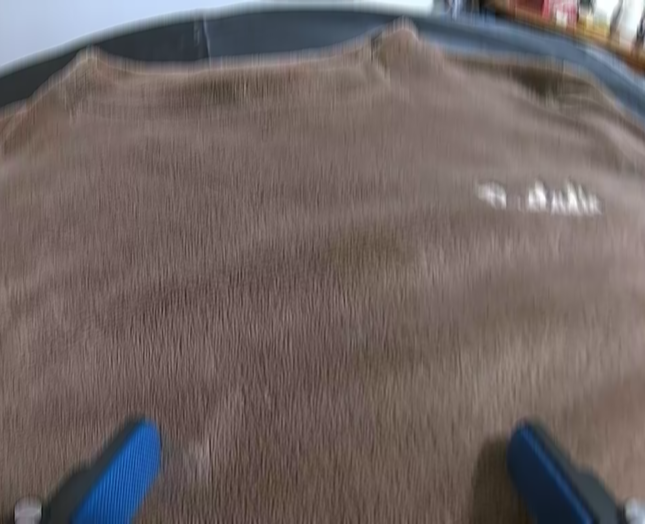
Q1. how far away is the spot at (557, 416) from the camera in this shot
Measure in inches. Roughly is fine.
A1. Close to 4 in.

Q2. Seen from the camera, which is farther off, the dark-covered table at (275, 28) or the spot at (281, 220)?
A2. The farther one is the dark-covered table at (275, 28).

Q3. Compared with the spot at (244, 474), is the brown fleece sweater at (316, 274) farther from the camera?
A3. yes

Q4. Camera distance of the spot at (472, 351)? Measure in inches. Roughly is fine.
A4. 5 in, roughly.

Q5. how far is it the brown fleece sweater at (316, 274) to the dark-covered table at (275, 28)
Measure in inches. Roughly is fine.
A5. Looks like 12 in.

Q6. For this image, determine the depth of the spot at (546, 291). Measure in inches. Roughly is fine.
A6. Close to 5 in.

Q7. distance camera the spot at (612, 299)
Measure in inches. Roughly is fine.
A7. Maybe 5 in.

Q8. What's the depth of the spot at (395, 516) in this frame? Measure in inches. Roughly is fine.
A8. Depth: 3 in.

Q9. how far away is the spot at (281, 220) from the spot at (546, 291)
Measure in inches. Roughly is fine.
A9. Just about 4 in.

